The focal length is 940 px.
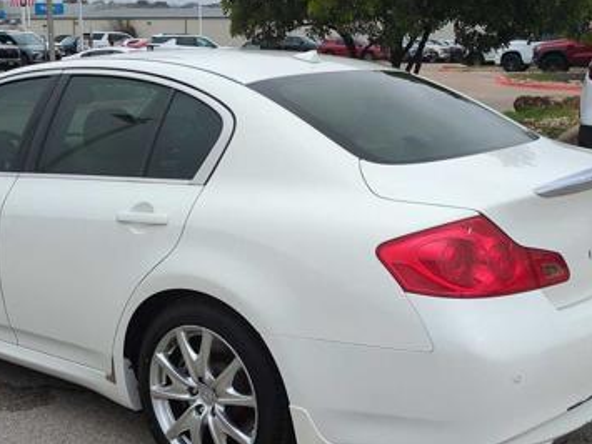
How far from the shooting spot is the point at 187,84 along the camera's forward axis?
363 centimetres

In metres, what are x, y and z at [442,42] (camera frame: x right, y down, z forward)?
(6.88, -8.41, 45.27)

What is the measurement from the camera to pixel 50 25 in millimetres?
29772

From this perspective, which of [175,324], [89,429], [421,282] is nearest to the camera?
[421,282]

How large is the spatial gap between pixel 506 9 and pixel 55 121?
10154mm

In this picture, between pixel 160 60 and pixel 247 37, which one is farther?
pixel 247 37

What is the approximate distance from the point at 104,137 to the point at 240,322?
1127mm

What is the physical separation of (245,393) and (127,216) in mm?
809

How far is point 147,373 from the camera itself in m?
3.51

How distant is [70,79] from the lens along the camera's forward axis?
159 inches

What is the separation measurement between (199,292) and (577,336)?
126 centimetres

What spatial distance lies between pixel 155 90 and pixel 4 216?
0.89 metres

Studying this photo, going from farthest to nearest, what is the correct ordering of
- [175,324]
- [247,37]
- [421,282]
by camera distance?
[247,37] → [175,324] → [421,282]

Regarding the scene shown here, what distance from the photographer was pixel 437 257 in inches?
112

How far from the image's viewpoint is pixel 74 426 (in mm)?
4024

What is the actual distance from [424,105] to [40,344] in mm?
1895

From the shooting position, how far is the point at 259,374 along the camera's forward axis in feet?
10.2

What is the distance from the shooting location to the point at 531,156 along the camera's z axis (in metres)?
3.63

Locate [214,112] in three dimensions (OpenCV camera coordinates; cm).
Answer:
(-30, -40, 350)

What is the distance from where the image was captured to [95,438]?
391 centimetres

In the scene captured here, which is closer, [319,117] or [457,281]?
[457,281]

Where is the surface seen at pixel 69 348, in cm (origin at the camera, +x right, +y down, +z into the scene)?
(-93, 52, 381)

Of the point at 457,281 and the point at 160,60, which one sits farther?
the point at 160,60
